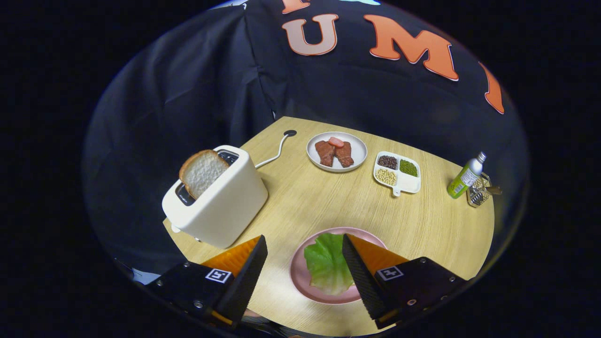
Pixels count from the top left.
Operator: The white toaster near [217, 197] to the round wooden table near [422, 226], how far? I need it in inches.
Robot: ~18.3 inches
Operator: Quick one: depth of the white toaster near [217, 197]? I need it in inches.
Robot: Roughly 9.0 inches from the viewpoint.
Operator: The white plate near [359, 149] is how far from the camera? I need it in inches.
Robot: That's 19.6 inches.
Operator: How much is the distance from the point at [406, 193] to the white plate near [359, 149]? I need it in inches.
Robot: ~9.0 inches
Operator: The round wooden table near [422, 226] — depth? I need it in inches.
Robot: 11.3 inches or so.
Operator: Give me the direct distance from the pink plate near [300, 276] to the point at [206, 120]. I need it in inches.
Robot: It comes to 37.7 inches.
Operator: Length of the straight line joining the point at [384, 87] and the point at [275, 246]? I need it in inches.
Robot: About 28.2 inches.
